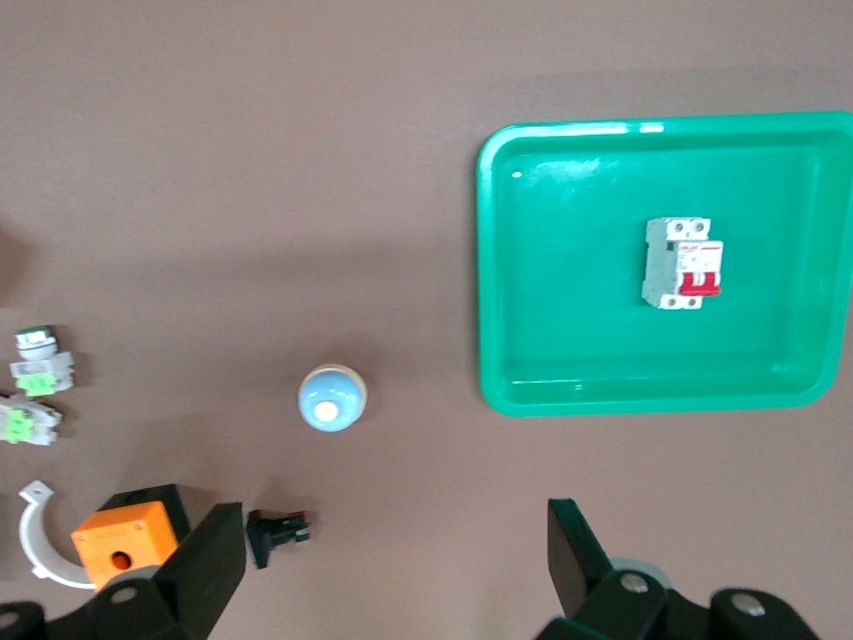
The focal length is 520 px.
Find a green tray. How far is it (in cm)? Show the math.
Position in the image: (573, 343)
Opposite edges: (662, 119), (672, 410)
Size in pixels = sqrt((672 - 662)^2 + (410 - 119)^2) = 291 px
True size: about 26.3 cm
Distance from the camera = focal length * true size / size in pixels = 520 * 26.3 / 291 = 47.0 cm
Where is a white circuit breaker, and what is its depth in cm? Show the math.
Position in the image: (683, 260)
Opposite edges: (680, 308), (686, 218)
Size in pixels = sqrt((686 - 680)^2 + (308 - 218)^2) = 90 px
True size: about 7.7 cm
Distance from the camera = focal length * true size / size in pixels = 520 * 7.7 / 90 = 44.5 cm
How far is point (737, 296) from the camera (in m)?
0.49
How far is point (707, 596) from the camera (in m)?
0.57
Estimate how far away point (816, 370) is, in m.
0.48
